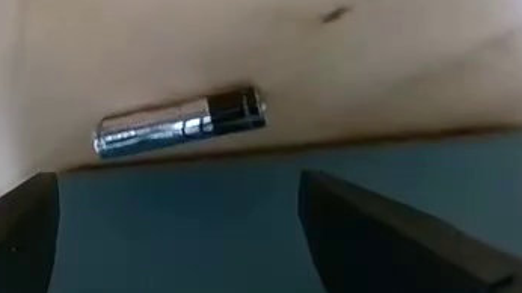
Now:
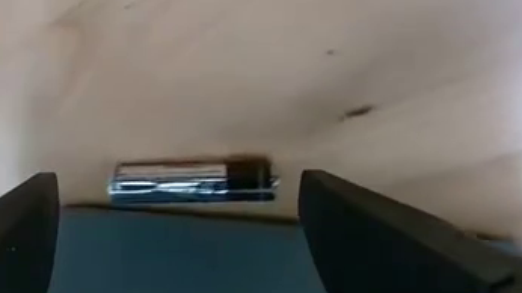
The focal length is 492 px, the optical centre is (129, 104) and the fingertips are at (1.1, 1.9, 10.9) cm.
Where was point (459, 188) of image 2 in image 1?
[458, 80]
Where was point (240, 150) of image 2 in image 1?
[219, 79]
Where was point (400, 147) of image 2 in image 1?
[388, 45]
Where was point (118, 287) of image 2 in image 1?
[122, 242]
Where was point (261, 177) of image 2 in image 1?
[246, 105]
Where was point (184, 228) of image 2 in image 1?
[176, 173]
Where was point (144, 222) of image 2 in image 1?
[135, 174]
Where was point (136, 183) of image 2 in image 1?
[121, 135]
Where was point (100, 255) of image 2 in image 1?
[100, 214]
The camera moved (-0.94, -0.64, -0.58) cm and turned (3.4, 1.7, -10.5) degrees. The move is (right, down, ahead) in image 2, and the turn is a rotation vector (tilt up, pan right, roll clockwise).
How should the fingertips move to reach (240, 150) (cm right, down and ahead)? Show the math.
In image 1: (219, 79)
Lens distortion: small
With the camera's turn undone = (219, 79) rotated by (-3.4, -1.7, 10.5) degrees = (204, 124)
Parallax in x = 204 - 240 = -36 px
Pixels from centre = 204 - 129 = 75 px
Depth = (focal length × move right - pixels from centre × move ahead) / parallax = (492 × (-0.94) - 75 × (-0.58)) / (-36) = (-462.48 - (-43.5)) / (-36) = -418.98 / (-36) = 11.6 cm
Right of the camera = (x - centre x) × depth / focal length = (240 - 129) × 11.6 / 492 = 2.6 cm
Down from the camera = (y - centre y) × depth / focal length = (150 - 104) × 11.6 / 492 = 1.1 cm
Offset = (right, down, depth) - fingertips = (2.6, 1.1, 11.6) - (1.1, 1.9, 10.9) = (1.5, -0.8, 0.7) cm
Between the fingers? maybe
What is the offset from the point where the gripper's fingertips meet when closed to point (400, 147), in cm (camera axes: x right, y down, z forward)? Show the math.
In image 1: (388, 45)
Lens distortion: small
With the camera's turn undone = (388, 45) rotated by (-3.4, -1.7, 10.5) degrees = (373, 121)
Parallax in x = 373 - 400 = -27 px
Pixels from centre = 373 - 129 = 244 px
Depth = (focal length × move right - pixels from centre × move ahead) / parallax = (492 × (-0.94) - 244 × (-0.58)) / (-27) = (-462.48 - (-141.52)) / (-27) = -320.96 / (-27) = 11.9 cm
Right of the camera = (x - centre x) × depth / focal length = (400 - 129) × 11.9 / 492 = 6.6 cm
Down from the camera = (y - centre y) × depth / focal length = (147 - 104) × 11.9 / 492 = 1.0 cm
Offset = (right, down, depth) - fingertips = (6.6, 1.0, 11.9) - (1.1, 1.9, 10.9) = (5.5, -0.9, 1.0) cm
Between the fingers? no
